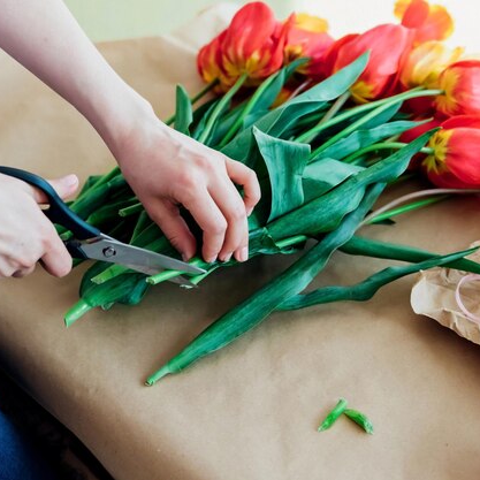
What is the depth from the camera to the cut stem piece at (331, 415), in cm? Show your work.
Edge pixels: (345, 400), (319, 431)
Physical size across the view ≈ 3.5 cm
Size in pixels = √((345 - 319)² + (431 - 400)²) = 40 px
Focal length ≈ 690 px
Depth = focal length × physical size / size in pixels = 690 × 3.5 / 40 = 60.4 cm
